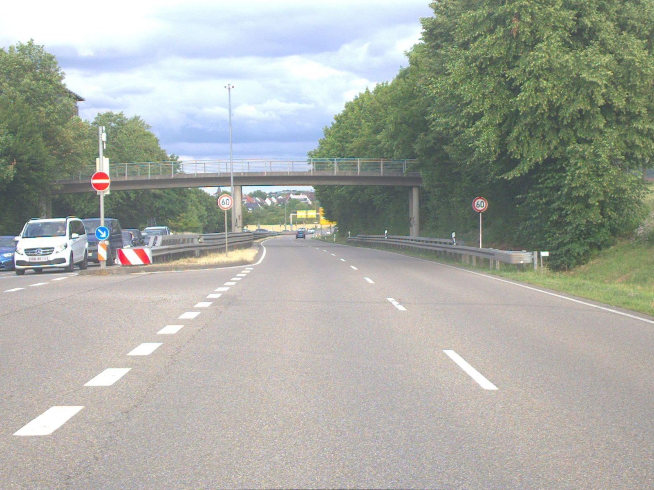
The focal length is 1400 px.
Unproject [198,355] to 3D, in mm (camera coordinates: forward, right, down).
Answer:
(16091, -1479, 1267)

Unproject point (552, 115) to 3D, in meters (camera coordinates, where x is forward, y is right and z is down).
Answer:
(46.57, 7.50, -4.27)

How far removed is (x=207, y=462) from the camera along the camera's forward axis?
8.90 m

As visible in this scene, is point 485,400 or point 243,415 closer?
point 243,415

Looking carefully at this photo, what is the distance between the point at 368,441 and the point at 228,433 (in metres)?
1.11

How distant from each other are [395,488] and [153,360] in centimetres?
773

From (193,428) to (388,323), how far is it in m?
11.1

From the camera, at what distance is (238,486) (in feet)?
26.4

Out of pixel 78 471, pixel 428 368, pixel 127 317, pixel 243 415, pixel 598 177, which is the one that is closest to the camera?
pixel 78 471

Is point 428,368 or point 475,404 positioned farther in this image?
point 428,368

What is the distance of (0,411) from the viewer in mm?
11351

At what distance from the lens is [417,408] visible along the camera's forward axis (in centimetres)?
1156

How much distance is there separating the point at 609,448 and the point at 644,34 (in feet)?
131

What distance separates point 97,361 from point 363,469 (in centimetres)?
744

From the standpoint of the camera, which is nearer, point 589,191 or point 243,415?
point 243,415

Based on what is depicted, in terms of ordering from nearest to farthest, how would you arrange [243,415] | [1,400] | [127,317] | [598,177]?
[243,415] < [1,400] < [127,317] < [598,177]

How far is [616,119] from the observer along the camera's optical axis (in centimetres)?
4614

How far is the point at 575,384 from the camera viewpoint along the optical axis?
1342 centimetres

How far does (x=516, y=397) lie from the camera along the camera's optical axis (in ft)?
40.9

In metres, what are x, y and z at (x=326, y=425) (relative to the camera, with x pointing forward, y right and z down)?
(10.56, -0.01, 1.35)

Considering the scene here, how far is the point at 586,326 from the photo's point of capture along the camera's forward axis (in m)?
20.9

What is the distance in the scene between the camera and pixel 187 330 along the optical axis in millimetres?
19923

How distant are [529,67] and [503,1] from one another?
2.68 meters
